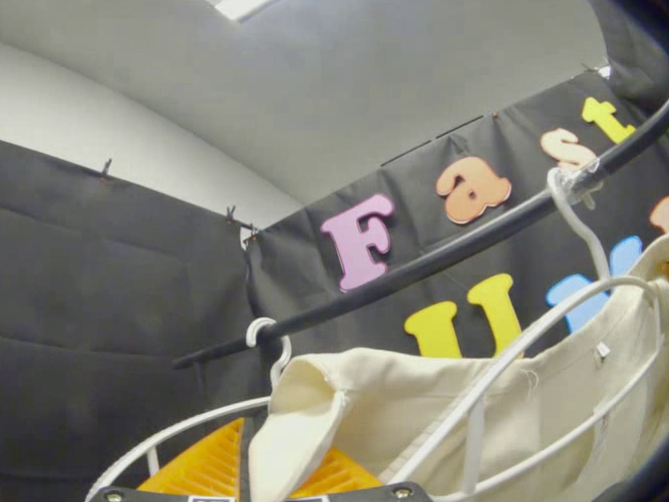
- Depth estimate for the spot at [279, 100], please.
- roughly 202.7 centimetres
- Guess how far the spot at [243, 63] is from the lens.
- roughly 168.4 centimetres
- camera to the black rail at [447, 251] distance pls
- roughly 24.7 centimetres
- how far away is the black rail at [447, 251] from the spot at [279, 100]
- roughly 220.0 centimetres
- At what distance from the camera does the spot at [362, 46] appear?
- roughly 175.3 centimetres
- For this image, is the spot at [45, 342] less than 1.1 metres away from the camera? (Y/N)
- Y
